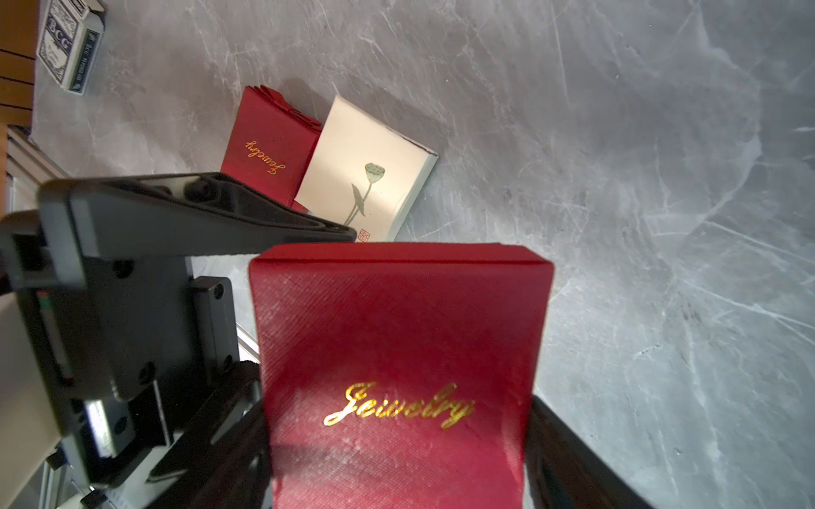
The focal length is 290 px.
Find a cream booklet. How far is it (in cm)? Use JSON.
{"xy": [369, 168], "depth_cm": 22.0}
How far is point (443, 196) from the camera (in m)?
0.243
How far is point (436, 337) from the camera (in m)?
0.077
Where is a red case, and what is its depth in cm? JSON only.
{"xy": [411, 319], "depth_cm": 7.6}
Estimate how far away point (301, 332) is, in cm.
7.7
